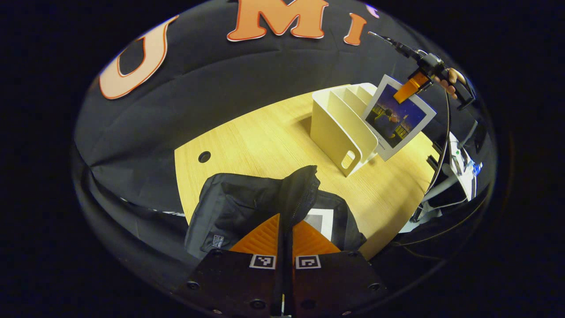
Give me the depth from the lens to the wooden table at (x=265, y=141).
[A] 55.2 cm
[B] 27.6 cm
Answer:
[A]
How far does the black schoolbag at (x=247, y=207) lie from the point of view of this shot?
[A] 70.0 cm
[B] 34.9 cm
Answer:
[B]
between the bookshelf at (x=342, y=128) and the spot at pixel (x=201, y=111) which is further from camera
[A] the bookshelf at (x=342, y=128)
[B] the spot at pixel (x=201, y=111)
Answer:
[B]
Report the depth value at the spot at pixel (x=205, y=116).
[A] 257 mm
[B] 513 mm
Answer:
[B]
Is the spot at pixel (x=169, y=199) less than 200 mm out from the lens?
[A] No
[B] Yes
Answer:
[A]
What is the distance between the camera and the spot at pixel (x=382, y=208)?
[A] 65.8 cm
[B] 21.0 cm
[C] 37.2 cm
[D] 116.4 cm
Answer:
[C]
